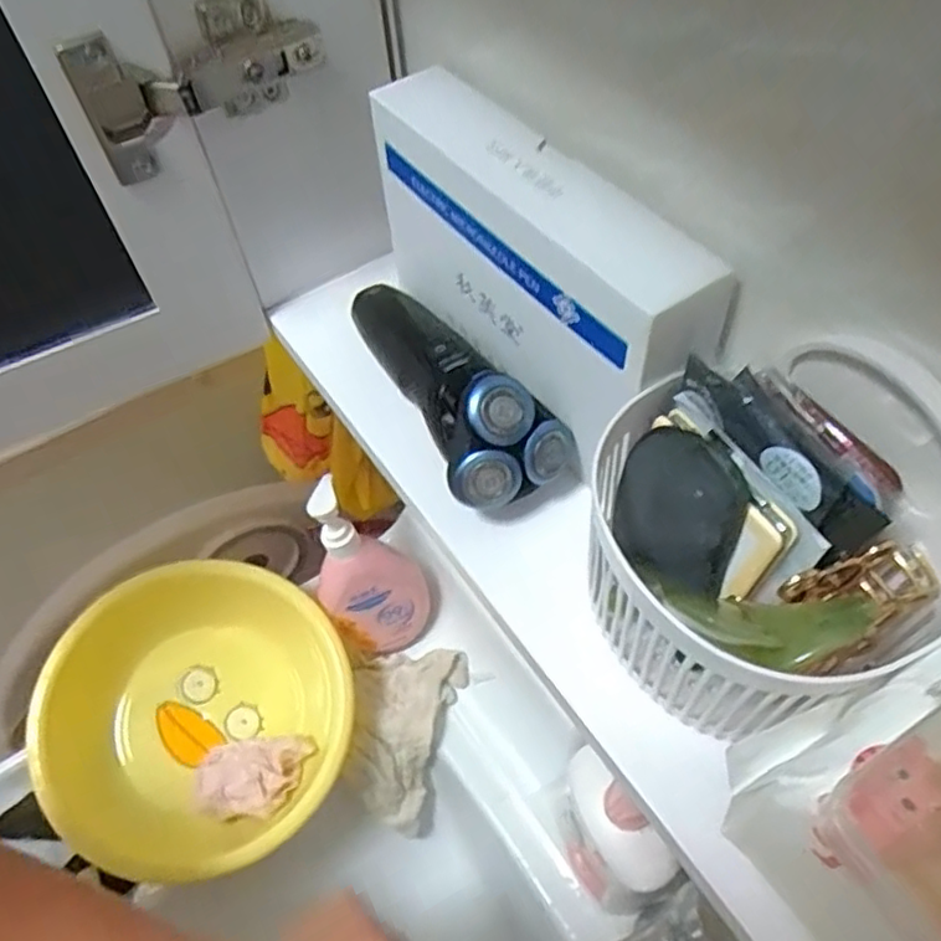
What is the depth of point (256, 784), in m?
0.571
